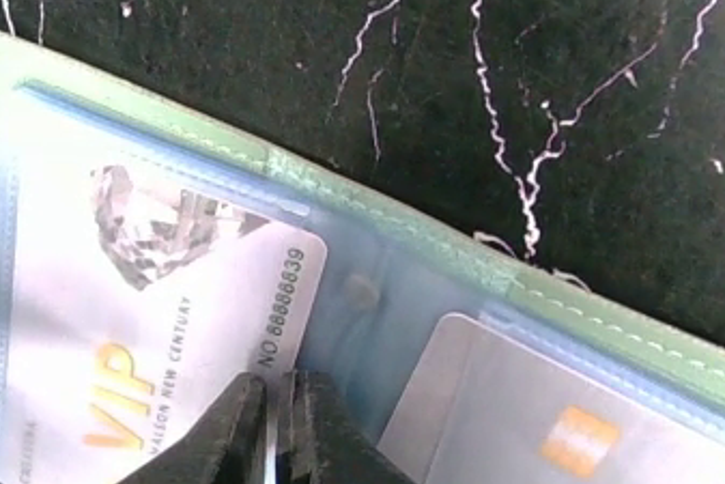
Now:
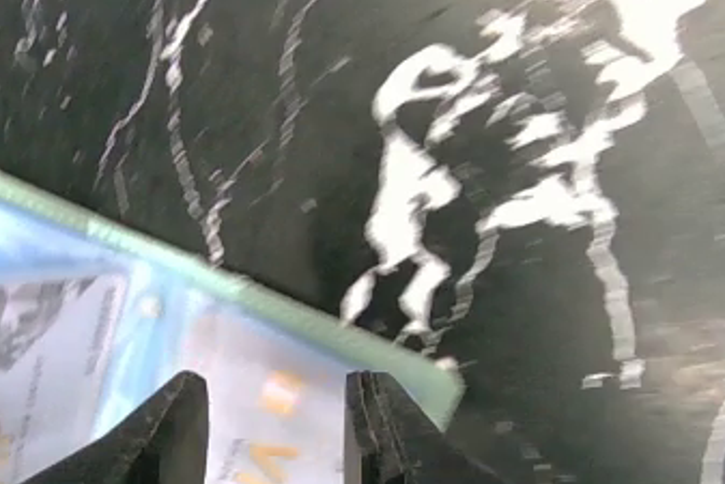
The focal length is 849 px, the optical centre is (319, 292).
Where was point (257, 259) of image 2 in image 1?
[598, 250]
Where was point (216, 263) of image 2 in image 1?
[522, 253]
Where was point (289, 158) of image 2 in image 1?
[692, 81]
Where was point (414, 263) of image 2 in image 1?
out of view
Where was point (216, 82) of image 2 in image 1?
out of view
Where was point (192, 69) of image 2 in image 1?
out of view
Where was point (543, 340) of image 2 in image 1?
out of view
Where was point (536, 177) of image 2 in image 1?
out of view
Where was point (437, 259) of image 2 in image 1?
out of view
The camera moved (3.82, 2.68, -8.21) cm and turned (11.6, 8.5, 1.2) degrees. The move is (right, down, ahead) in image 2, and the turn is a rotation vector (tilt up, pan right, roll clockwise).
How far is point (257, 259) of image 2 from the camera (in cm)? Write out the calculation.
Match in image 1: (598, 250)
Lens distortion: small
Without the rotation = (598, 250) rotated by (-11.6, -8.5, -1.2) degrees = (467, 417)
Parallax in x = 467 - 257 = 210 px
Pixels from centre = 467 - 319 = 148 px
Depth = (focal length * move right - pixels from centre * move ahead) / parallax = (849 * 3.82 - 148 * (-8.21)) / 210 = (3243.18 - (-1215.08)) / 210 = 4458.26 / 210 = 21.2 cm
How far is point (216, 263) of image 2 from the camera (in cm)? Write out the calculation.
Match in image 1: (522, 253)
Lens distortion: small
Without the rotation = (522, 253) rotated by (-11.6, -8.5, -1.2) degrees = (394, 422)
Parallax in x = 394 - 216 = 178 px
Pixels from centre = 394 - 319 = 75 px
Depth = (focal length * move right - pixels from centre * move ahead) / parallax = (849 * 3.82 - 75 * (-8.21)) / 178 = (3243.18 - (-615.75)) / 178 = 3858.93 / 178 = 21.7 cm
